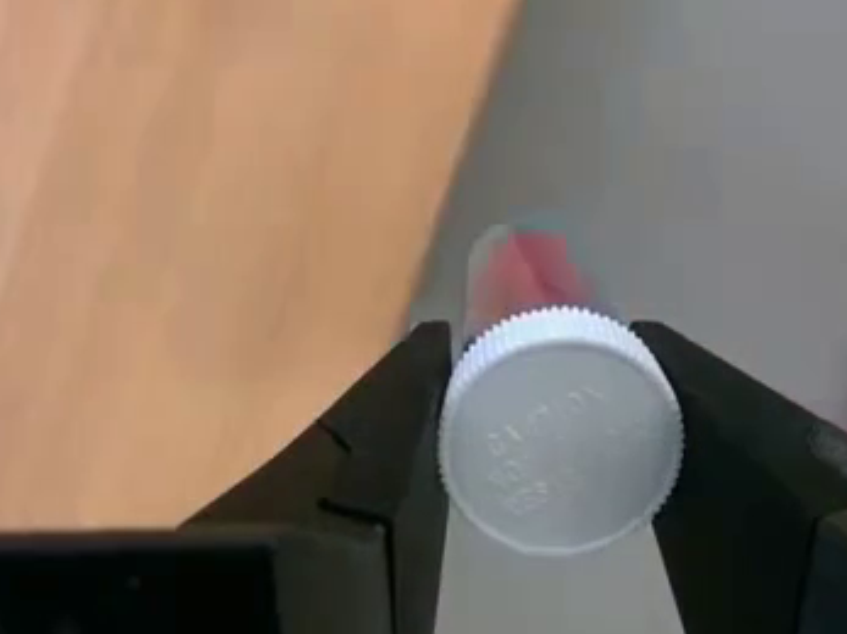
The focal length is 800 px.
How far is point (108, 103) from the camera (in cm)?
17.8
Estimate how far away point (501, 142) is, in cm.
22.6
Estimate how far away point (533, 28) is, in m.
0.223
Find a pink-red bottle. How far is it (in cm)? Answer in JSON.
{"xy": [560, 432], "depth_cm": 8.2}
